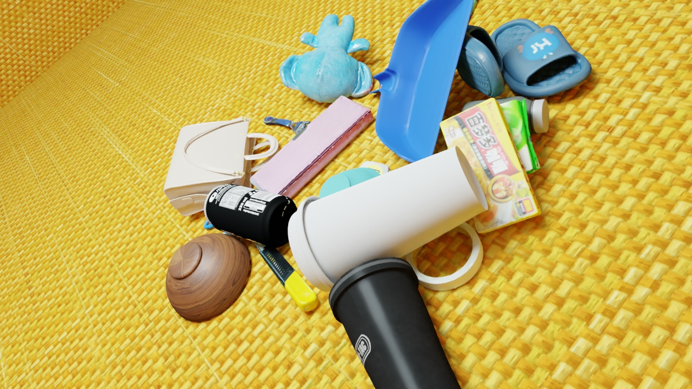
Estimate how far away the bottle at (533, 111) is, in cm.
67.8
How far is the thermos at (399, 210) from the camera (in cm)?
60.4
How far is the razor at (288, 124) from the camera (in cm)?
97.4
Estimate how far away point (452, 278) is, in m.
0.605
